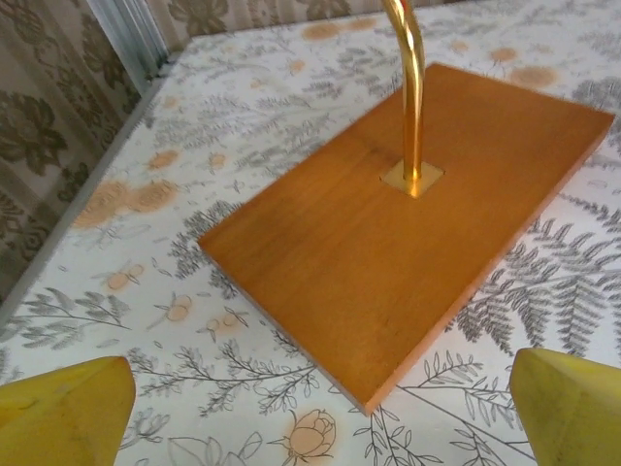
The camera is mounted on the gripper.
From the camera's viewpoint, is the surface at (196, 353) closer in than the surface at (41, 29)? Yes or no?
Yes.
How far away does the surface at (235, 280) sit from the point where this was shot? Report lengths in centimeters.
18.3 cm.
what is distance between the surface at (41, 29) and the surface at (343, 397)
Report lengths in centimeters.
40.0 cm.
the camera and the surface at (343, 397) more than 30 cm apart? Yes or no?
No.
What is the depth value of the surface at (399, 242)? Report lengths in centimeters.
17.9 cm.
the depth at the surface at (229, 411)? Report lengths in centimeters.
16.1 cm.
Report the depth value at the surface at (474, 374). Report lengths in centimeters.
15.4 cm.
